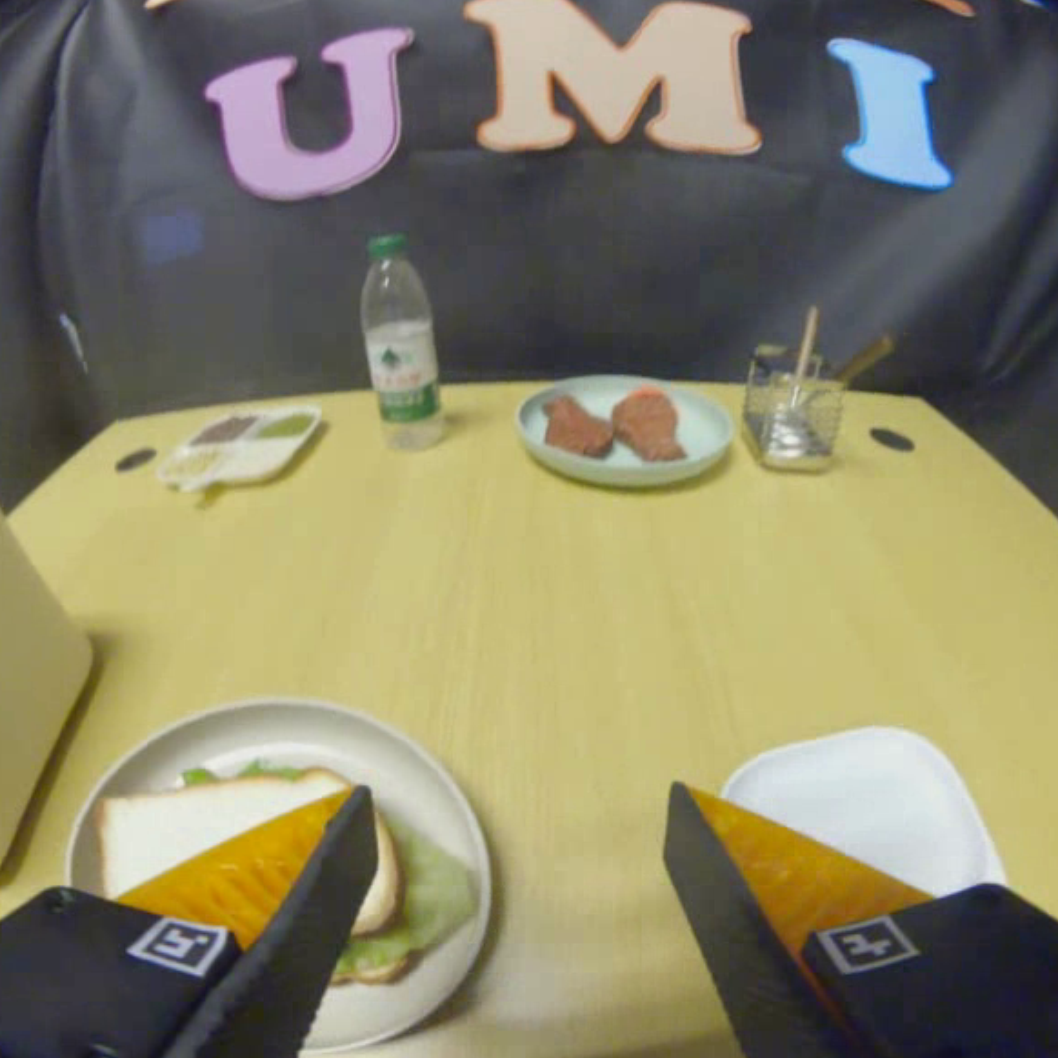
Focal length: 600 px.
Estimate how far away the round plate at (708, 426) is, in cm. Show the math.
True span ~ 21.3 cm
Edges: (517, 430), (733, 430)
Span in pixels = 733 - 517 = 216 px
Distance = focal length * true span / span in pixels = 600 * 21.3 / 216 = 59.2 cm
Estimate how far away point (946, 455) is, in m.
0.583
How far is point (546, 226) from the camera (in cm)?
66.3
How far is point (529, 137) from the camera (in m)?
0.567
